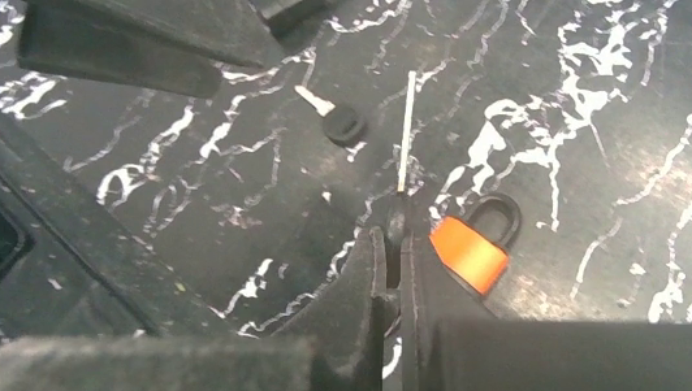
Operator: What's the depth to the surface at (471,216) (m)? Just the number.
Robot: 0.326
Operator: which of the surface at (649,296) and the surface at (252,43) does the camera see from farther away
Robot: surface at (649,296)
Operator: Let me check the distance from the surface at (649,296) to the surface at (252,43). Report lengths in m. Just the number.
Robot: 0.236
Operator: Is it the surface at (135,34) or the surface at (195,231) that's closer to the camera?
Robot: surface at (135,34)
Operator: I want to know how far the surface at (64,309) is from the camera. Report lengths in m. Just the number.
Robot: 0.389
Operator: Tell me the distance between the surface at (234,155) and the surface at (195,231). Report lengths in m. Just the number.
Robot: 0.057
Operator: Quick sanity check: the surface at (234,155) more than 0.88 meters out from the camera? True or false?
Robot: false
